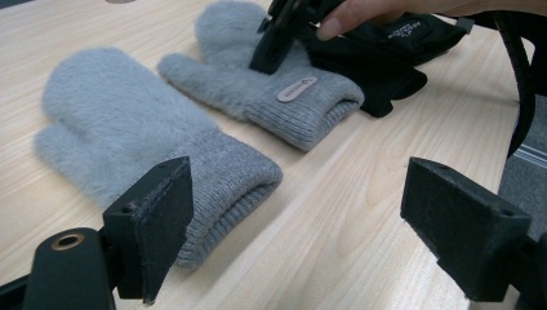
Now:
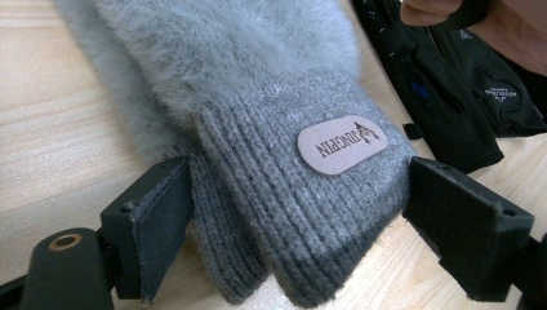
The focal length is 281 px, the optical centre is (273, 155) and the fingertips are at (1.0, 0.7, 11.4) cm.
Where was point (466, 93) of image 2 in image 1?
[369, 49]
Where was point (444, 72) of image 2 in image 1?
[344, 46]
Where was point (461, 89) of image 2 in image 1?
[363, 49]
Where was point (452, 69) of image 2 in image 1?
[351, 40]
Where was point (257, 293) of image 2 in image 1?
[225, 273]
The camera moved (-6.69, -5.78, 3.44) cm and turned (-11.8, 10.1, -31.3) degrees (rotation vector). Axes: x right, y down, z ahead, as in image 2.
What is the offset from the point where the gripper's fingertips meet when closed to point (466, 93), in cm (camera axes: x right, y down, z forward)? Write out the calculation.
Same point in image 1: (369, 49)
Lens distortion: small
Without the rotation = (369, 49) rotated by (11.8, -10.1, 31.3) degrees = (380, 45)
Parallax in x = 380 − 466 = -86 px
Pixels from centre = 380 − 273 = 107 px
Depth = (focal length × move right − pixels from centre × move ahead) / parallax = (281 × (-6.69) − 107 × 3.44) / (-86) = (-1879.89 − 368.08) / (-86) = -2247.97 / (-86) = 26.1 cm
Right of the camera ≈ 18.1 cm
Down from the camera ≈ -5.8 cm
From the fingertips = (right, down, depth) − fingertips = (18.1, -5.8, 26.1) − (1.0, 0.7, 11.4) = (17.1, -6.5, 14.7) cm
Between the fingers? no
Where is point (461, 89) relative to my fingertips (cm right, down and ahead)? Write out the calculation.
Same point in image 1: (363, 49)
Lens distortion: small
Without the rotation = (363, 49) rotated by (11.8, -10.1, 31.3) degrees = (376, 41)
Parallax in x = 376 − 461 = -85 px
Pixels from centre = 376 − 273 = 103 px
Depth = (focal length × move right − pixels from centre × move ahead) / parallax = (281 × (-6.69) − 103 × 3.44) / (-85) = (-1879.89 − 354.32) / (-85) = -2234.21 / (-85) = 26.3 cm
Right of the camera ≈ 17.8 cm
Down from the camera ≈ -6.2 cm
From the fingertips = (right, down, depth) − fingertips = (17.8, -6.2, 26.3) − (1.0, 0.7, 11.4) = (16.8, -6.9, 14.9) cm
Between the fingers? no
